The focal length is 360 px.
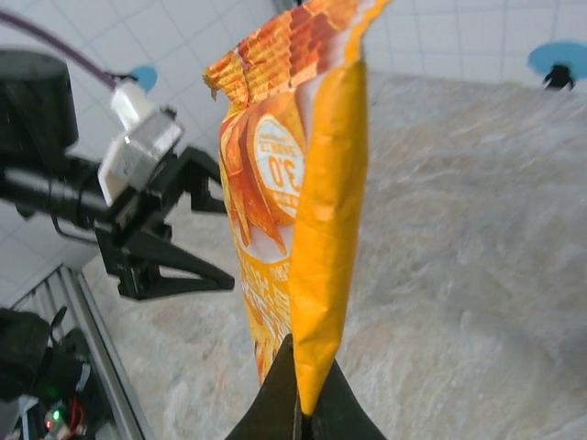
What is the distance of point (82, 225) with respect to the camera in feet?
0.932

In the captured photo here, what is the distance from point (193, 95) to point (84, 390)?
595 millimetres

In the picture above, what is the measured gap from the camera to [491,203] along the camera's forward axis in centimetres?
43.7

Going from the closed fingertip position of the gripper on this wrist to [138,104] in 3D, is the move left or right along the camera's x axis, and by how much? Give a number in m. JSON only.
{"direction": "left", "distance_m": 0.105}

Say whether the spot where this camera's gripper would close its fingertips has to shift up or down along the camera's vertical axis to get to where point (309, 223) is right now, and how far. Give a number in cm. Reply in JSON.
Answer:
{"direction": "up", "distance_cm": 3.4}

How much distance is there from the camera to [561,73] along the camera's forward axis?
20.60 inches

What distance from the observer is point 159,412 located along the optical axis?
0.430 m

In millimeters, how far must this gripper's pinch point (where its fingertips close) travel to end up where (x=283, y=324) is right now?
15

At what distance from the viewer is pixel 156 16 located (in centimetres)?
68.7

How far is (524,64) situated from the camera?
0.552 meters

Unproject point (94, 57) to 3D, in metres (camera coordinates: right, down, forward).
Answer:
(-0.369, -0.298, 0.649)

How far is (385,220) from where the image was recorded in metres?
0.486

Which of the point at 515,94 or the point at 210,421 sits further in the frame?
the point at 515,94

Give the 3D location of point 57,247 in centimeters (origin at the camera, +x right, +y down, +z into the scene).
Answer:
(-48.8, 5.6, 72.4)

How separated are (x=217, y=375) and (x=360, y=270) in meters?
0.216

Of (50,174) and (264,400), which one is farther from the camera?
(50,174)

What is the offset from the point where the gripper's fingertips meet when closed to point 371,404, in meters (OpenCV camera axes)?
(0.070, 0.144, 0.250)

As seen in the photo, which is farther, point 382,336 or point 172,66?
point 172,66

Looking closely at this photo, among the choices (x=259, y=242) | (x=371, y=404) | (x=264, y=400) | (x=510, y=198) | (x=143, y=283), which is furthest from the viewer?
(x=510, y=198)

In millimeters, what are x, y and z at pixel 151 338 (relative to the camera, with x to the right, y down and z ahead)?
(-209, 170, 514)

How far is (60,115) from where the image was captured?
0.843 feet

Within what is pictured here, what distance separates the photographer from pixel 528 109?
51.5 centimetres

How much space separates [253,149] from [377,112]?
613 mm

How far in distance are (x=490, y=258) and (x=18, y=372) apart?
1.822 feet

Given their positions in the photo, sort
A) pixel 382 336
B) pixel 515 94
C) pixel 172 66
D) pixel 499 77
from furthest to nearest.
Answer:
pixel 172 66 > pixel 499 77 > pixel 515 94 > pixel 382 336

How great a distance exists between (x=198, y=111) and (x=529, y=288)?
0.714 meters

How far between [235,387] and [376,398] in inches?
6.46
